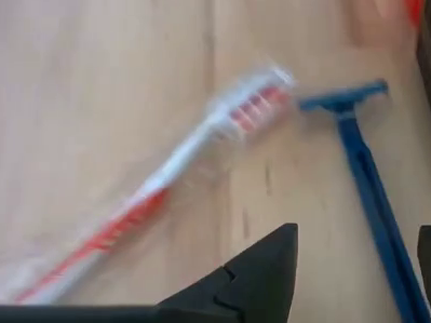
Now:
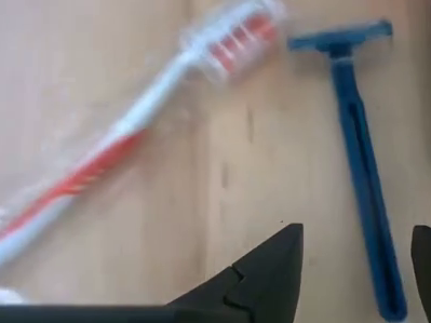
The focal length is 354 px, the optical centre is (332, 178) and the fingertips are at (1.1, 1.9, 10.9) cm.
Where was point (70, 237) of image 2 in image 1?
[98, 292]
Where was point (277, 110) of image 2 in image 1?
[291, 164]
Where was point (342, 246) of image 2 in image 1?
[363, 286]
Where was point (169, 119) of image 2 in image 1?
[194, 175]
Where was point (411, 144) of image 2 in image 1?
[418, 184]
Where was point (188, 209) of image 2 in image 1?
[211, 259]
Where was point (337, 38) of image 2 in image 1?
[340, 97]
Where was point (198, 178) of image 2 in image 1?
[220, 230]
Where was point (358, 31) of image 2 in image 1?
[358, 90]
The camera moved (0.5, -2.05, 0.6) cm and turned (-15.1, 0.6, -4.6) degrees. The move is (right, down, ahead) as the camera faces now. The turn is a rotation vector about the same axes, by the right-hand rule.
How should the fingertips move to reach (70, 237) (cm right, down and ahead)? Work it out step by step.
Same point in image 1: (98, 292)
Lens distortion: small
With the camera's turn undone = (98, 292) rotated by (15.1, -0.6, 4.6) degrees = (98, 177)
Disparity in y = 177 − 237 = -60 px
Pixels from centre = 177 − 178 = -1 px
Depth = (focal length × move down − pixels from centre × move ahead) ÷ disparity = (354 × (-2.05) − (-1) × 0.6) ÷ (-60) = (-725.7 − (-0.6)) ÷ (-60) = -725.1 ÷ (-60) = 12.1 cm
Right of the camera = (x − centre x) × depth ÷ focal length = (70 − 332) × 12.1 ÷ 354 = -9.0 cm
Down from the camera = (y − centre y) × depth ÷ focal length = (237 − 178) × 12.1 ÷ 354 = 2.0 cm
Offset = (right, down, depth) − fingertips = (-9.0, 2.0, 12.1) − (1.1, 1.9, 10.9) = (-10.1, 0.1, 1.2) cm
Between the fingers? no
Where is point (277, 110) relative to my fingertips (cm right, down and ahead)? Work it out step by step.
Same point in image 1: (291, 164)
Lens distortion: small
With the camera's turn undone = (291, 164) rotated by (15.1, -0.6, 4.6) degrees = (290, 64)
Disparity in y = 64 − 110 = -46 px
Pixels from centre = 64 − 178 = -114 px
Depth = (focal length × move down − pixels from centre × move ahead) ÷ disparity = (354 × (-2.05) − (-114) × 0.6) ÷ (-46) = (-725.7 − (-68.4)) ÷ (-46) = -657.3 ÷ (-46) = 14.3 cm
Right of the camera = (x − centre x) × depth ÷ focal length = (277 − 332) × 14.3 ÷ 354 = -2.2 cm
Down from the camera = (y − centre y) × depth ÷ focal length = (110 − 178) × 14.3 ÷ 354 = -2.7 cm
Offset = (right, down, depth) − fingertips = (-2.2, -2.7, 14.3) − (1.1, 1.9, 10.9) = (-3.3, -4.6, 3.4) cm
Between the fingers? no
